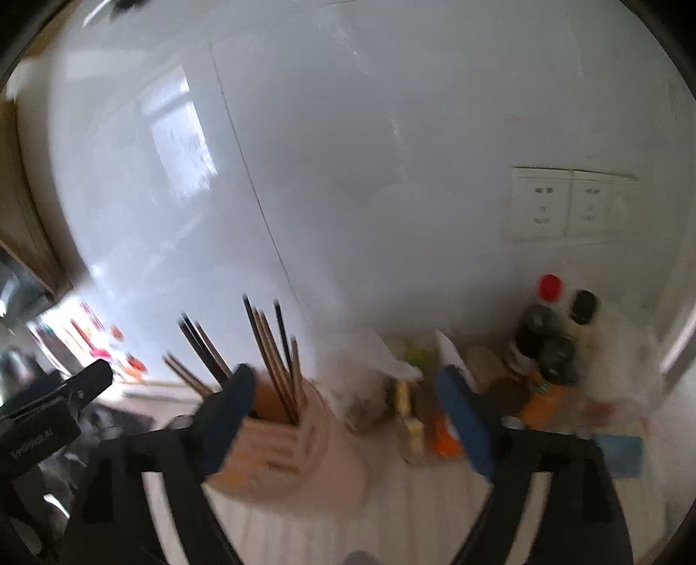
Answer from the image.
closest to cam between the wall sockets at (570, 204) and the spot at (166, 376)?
The wall sockets at (570, 204).
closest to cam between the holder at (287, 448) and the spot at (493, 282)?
The holder at (287, 448).
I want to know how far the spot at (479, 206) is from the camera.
10.0 in.
